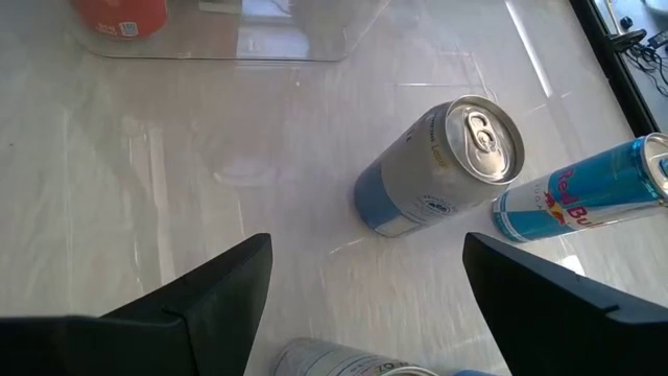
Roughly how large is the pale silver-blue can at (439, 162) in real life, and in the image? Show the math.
Physical size: about 12.7 cm
Edges: (354, 199), (517, 130)
Apparent size = sqrt((517 - 354)^2 + (199 - 130)^2) = 177 px
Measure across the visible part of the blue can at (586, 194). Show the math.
Physical size: about 4.9 cm
Edges: (575, 163), (598, 225)
Apparent size = sqrt((598 - 575)^2 + (225 - 163)^2) = 66 px
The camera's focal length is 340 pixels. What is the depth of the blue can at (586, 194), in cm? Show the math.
Distance from the camera = focal length * physical size / apparent size = 340 * 4.9 / 66 = 25.2 cm
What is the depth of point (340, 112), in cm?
31.1
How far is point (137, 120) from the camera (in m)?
0.248
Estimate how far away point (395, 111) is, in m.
0.333
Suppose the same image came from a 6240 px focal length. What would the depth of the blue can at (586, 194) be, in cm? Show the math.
Distance from the camera = focal length * physical size / apparent size = 6240 * 4.9 / 66 = 463.3 cm
